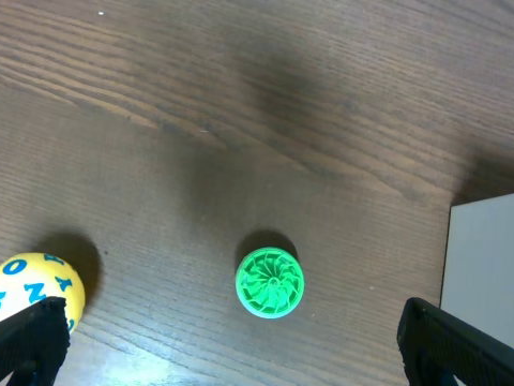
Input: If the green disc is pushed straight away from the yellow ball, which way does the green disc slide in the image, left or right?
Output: right
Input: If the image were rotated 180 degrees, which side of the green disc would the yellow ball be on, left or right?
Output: right
